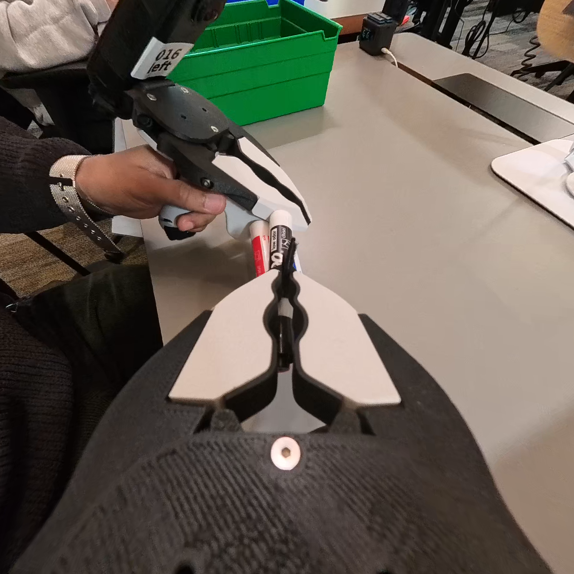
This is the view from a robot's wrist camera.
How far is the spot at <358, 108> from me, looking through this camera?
17 inches
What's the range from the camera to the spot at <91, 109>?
26 inches
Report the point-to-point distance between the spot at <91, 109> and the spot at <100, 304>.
27 inches
